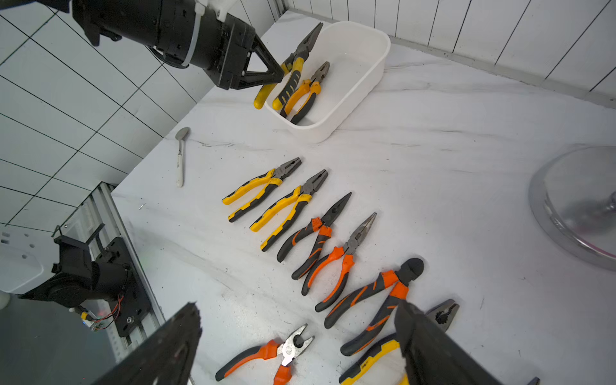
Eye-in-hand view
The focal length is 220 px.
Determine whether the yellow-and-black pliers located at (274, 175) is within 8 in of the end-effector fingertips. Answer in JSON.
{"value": false}
